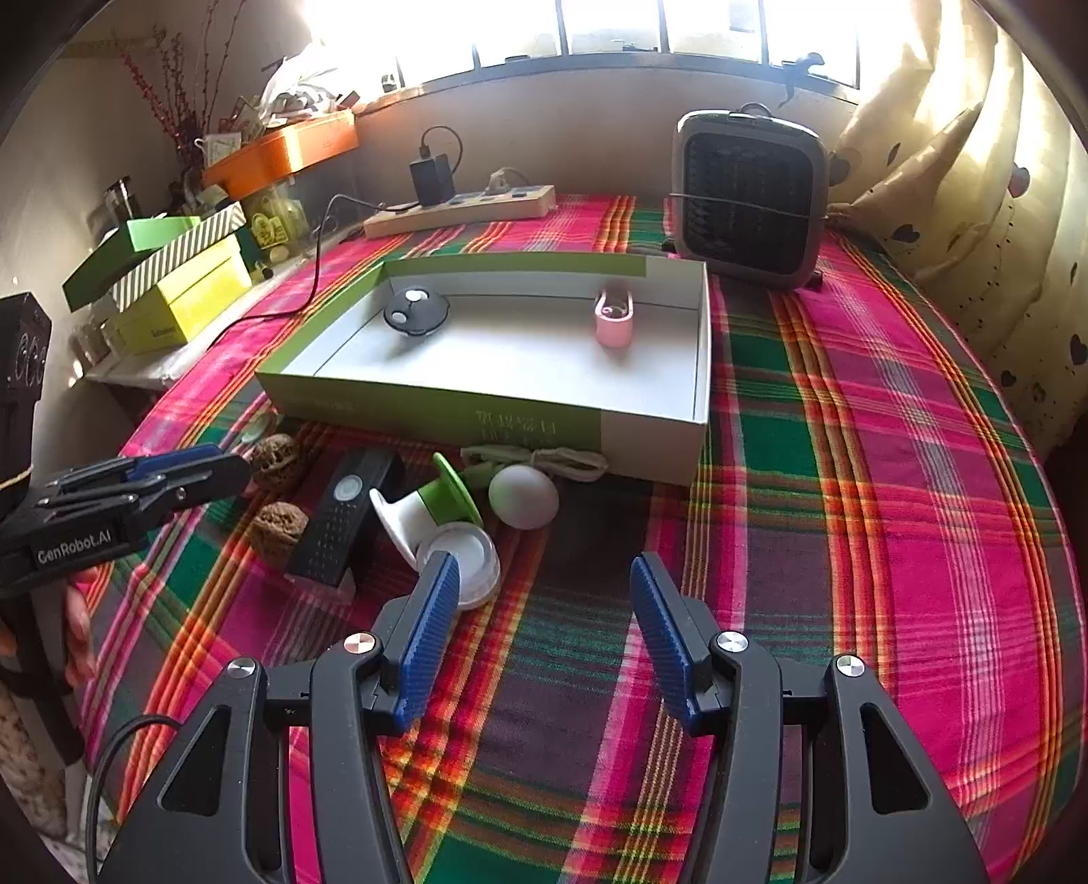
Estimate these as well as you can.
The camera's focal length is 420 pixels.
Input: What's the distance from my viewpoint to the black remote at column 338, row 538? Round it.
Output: 14 centimeters.
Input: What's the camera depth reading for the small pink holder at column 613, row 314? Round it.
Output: 23 centimeters.
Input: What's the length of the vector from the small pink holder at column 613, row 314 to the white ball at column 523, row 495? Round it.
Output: 14 centimeters.
